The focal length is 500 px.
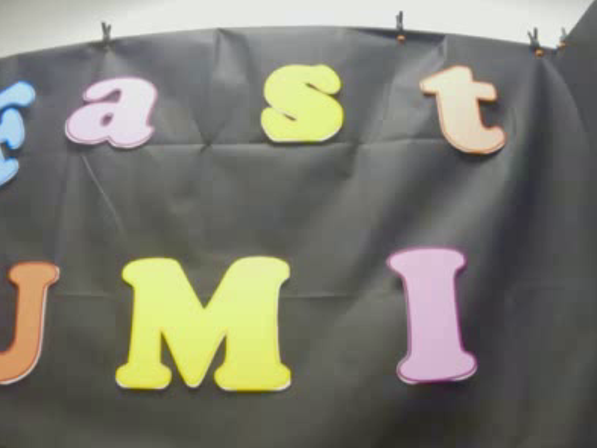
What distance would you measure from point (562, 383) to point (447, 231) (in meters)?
0.431

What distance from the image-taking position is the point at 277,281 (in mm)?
950

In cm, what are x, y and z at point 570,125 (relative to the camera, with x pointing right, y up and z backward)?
(66.5, 30.3, -105.4)

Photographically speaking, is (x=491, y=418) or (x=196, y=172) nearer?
(x=491, y=418)

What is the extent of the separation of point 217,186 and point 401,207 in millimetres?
387

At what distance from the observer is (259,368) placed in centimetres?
88.6

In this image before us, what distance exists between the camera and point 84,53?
3.525 feet

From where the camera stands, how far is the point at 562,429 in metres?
0.789

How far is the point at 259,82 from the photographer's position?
3.663 ft

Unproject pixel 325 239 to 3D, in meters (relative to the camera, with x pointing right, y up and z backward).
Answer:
(0.055, -0.034, -0.983)

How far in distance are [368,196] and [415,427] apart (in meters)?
0.539

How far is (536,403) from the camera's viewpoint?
0.835 meters

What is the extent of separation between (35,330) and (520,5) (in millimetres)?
2103

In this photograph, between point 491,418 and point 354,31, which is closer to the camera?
point 491,418

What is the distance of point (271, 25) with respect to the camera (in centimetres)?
119.8

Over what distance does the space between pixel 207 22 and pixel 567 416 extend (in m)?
1.349

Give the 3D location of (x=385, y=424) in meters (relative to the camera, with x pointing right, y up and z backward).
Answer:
(0.169, -0.429, -0.844)

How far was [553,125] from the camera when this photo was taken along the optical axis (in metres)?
1.061

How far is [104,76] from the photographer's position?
1071mm

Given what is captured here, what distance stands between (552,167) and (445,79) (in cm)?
35.0

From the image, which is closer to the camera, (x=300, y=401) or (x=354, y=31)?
(x=300, y=401)
